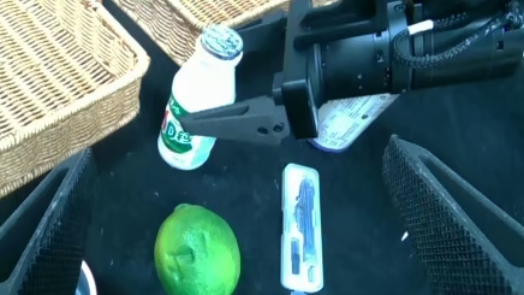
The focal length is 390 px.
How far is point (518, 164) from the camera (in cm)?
50.7
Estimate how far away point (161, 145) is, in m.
0.368
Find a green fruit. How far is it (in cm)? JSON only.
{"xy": [196, 242], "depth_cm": 27.9}
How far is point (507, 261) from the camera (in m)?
0.078
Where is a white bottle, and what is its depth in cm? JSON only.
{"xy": [204, 80], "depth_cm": 28.3}
